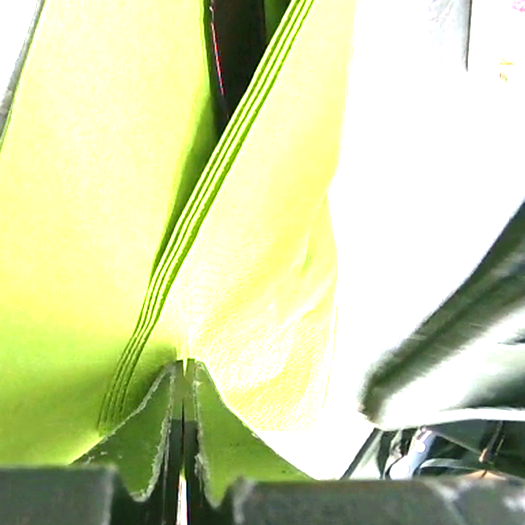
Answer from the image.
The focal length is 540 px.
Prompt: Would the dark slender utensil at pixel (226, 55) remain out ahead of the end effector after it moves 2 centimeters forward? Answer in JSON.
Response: {"value": true}

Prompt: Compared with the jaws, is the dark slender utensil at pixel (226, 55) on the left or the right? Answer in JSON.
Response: {"value": "right"}

